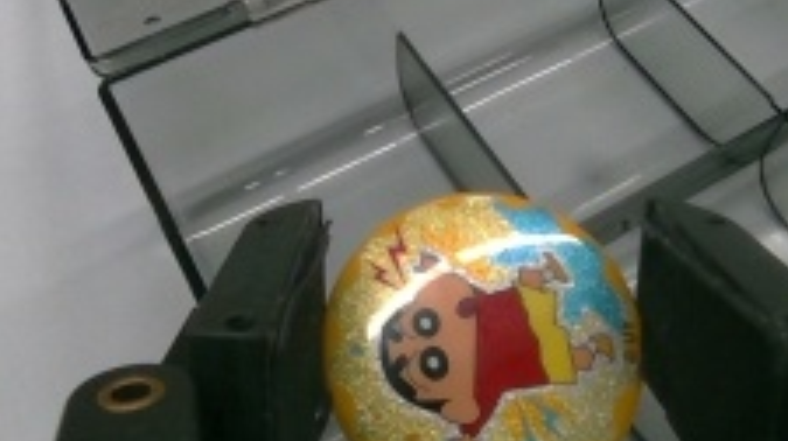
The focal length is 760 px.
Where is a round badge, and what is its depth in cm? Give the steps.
Position in the image: (481, 323)
Edge pixels: (327, 353), (635, 353)
Apparent size = 635 − 327 = 308 px
Actual size ≈ 3.6 cm
Distance = focal length × actual size / apparent size = 760 × 3.6 / 308 = 8.9 cm
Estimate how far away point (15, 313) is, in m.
0.164
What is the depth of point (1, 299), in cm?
16.6
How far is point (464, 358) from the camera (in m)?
0.085
